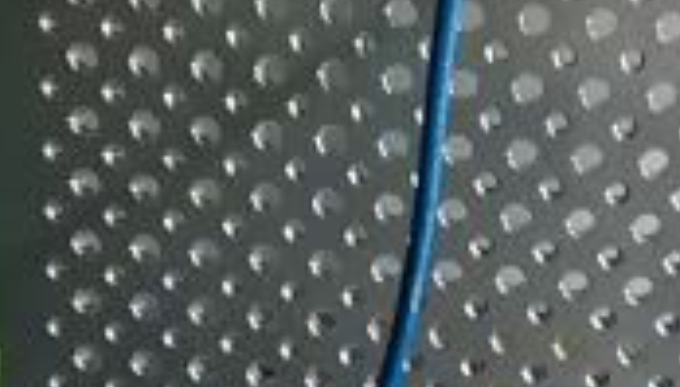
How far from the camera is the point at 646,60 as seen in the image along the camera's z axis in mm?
351

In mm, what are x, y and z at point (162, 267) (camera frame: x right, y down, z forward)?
(-58, 24, 388)

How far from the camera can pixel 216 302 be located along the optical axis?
0.387m

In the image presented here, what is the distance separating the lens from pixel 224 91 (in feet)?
1.228

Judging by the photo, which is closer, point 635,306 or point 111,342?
point 635,306

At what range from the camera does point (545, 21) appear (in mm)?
355

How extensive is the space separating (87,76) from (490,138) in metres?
0.128

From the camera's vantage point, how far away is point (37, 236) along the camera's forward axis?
394mm

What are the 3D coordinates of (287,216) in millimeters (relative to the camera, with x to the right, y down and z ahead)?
(-17, 8, 378)

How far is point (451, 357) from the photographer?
1.233 feet

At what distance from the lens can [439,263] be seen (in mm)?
371

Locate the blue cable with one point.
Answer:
(435, 142)

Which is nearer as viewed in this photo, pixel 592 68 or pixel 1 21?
pixel 592 68

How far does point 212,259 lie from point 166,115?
4.9 centimetres

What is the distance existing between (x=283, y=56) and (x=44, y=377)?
0.138 m

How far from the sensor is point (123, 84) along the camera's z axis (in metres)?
0.380

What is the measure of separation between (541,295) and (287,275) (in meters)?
0.082
